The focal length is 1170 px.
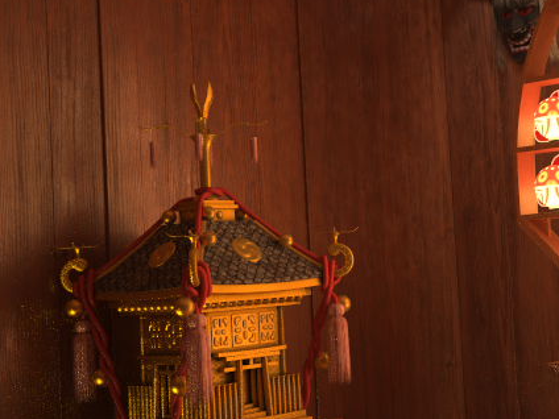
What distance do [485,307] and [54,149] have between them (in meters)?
1.88

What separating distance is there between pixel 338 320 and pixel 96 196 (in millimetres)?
805

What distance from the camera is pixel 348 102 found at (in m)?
4.35

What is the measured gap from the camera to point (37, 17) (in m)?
3.52

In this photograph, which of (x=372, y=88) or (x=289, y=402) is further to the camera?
(x=372, y=88)

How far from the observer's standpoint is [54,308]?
137 inches

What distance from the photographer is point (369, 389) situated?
4308 millimetres

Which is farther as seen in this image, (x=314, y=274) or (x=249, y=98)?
(x=249, y=98)

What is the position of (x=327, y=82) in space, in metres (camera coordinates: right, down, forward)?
(0.17, -0.46, 4.28)

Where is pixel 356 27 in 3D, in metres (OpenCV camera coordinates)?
(0.29, -0.69, 4.41)

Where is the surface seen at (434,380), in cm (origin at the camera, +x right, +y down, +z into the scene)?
(60, 67, 455)

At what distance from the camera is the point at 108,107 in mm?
3642

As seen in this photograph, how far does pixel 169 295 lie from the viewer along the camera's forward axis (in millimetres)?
3197

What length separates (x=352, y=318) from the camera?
14.0 feet

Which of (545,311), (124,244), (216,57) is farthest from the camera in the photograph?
(545,311)

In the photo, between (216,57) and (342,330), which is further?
(216,57)

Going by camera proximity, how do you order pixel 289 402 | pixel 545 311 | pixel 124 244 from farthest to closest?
pixel 545 311 → pixel 124 244 → pixel 289 402

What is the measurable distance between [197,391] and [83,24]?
3.97 ft

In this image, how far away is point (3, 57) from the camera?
11.3 feet

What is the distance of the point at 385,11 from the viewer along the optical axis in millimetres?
4530

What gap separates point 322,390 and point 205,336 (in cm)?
115

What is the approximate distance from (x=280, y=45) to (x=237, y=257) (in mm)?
1104

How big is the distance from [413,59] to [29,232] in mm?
1800
